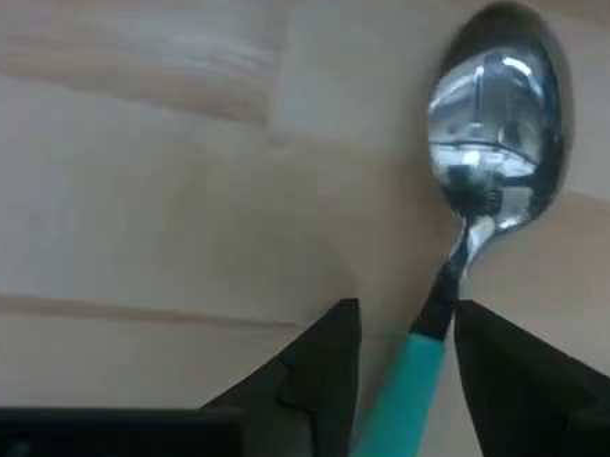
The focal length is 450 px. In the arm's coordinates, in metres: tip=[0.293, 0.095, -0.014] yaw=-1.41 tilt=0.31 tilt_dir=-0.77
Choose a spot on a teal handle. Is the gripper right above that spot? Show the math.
Teal handle: pixel (395, 402)
Going straight down, the gripper lands at: (406, 317)
Error right in the picture ~ -0.007 m
Error up in the picture ~ -0.015 m
Picture right, in the arm's axes = (cos(yaw), sin(yaw)) = (cos(-1.41), sin(-1.41)) = (0.160, -0.987)
Picture up, in the arm's axes = (-sin(yaw), cos(yaw)) = (0.987, 0.160)
Move = error right * picture right + error up * picture up = -0.007 * (0.160, -0.987) + (-0.015) * (0.987, 0.160) = (-0.016, 0.005) m
New position = tip + move = (0.293, 0.095) + (-0.016, 0.005) = (0.277, 0.100) m
Length of the move = sqrt((-0.016)**2 + 0.005**2) = 0.017 m
Lined up (within 0.02 m)? 0.017 < 0.02, so yes
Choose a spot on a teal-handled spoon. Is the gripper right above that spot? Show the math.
Teal-handled spoon: pixel (498, 112)
Going straight down, the gripper lands at: (406, 317)
Error right in the picture ~ 0.014 m
Error up in the picture ~ 0.046 m
Picture right, in the arm's axes = (cos(yaw), sin(yaw)) = (cos(-1.41), sin(-1.41)) = (0.160, -0.987)
Picture up, in the arm's axes = (-sin(yaw), cos(yaw)) = (0.987, 0.160)
Move = error right * picture right + error up * picture up = 0.014 * (0.160, -0.987) + 0.046 * (0.987, 0.160) = (0.048, -0.006) m
New position = tip + move = (0.293, 0.095) + (0.048, -0.006) = (0.341, 0.089) m
Length of the move = sqrt(0.048**2 + (-0.006)**2) = 0.048 m
Lined up (within 0.02 m)? 0.048 >= 0.02, so no
